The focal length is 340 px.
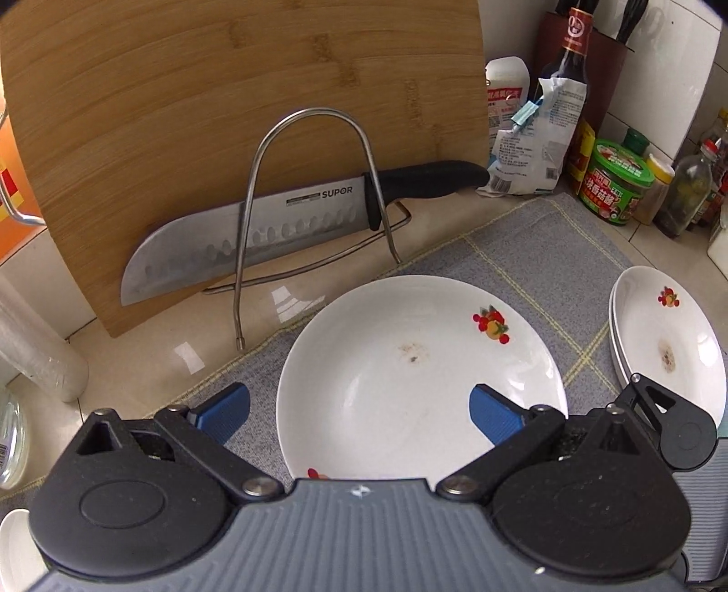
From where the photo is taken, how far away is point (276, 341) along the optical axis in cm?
24.0

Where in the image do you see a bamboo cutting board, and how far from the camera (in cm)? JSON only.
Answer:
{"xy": [181, 91], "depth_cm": 13.6}

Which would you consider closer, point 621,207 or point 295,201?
point 295,201

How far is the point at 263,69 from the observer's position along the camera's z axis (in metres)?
0.15

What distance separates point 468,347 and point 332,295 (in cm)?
11.0

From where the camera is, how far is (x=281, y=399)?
0.603 ft

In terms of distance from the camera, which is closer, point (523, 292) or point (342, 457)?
point (342, 457)

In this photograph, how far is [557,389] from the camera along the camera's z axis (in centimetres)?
19.1

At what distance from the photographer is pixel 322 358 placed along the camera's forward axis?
0.21 metres

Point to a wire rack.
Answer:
(314,200)

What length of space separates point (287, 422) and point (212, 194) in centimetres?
13.7

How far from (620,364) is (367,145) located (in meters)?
0.24

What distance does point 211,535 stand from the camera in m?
0.04

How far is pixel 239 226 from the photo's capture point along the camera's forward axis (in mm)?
188

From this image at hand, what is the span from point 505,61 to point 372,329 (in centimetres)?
34.5

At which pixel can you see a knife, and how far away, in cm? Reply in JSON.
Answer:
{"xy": [272, 227], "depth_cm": 20.2}

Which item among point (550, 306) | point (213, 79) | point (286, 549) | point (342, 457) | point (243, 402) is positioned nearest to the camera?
point (286, 549)

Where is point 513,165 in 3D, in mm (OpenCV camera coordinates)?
(166, -150, 319)

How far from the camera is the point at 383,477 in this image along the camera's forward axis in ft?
0.61

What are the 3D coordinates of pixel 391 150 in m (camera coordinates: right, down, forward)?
(0.023, -0.113, 0.230)
